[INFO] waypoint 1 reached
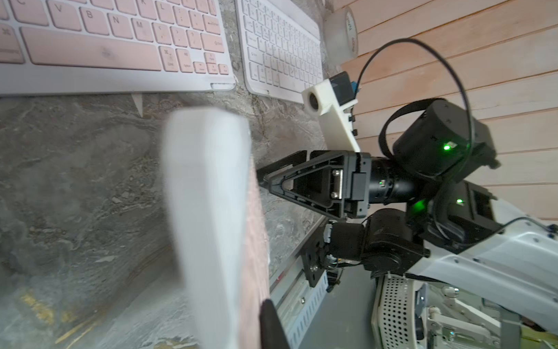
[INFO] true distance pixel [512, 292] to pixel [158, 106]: 17.7 inches
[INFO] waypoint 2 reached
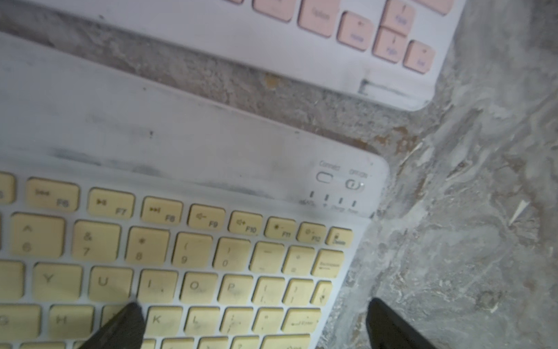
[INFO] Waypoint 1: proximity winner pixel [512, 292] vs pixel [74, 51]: pixel [74, 51]
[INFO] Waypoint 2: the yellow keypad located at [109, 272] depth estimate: 3.1 inches
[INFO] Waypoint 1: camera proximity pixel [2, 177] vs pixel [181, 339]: pixel [2, 177]
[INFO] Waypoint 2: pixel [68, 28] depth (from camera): 2.3 inches
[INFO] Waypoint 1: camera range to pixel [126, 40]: 6.4 inches
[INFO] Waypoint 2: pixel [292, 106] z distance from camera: 3.5 inches
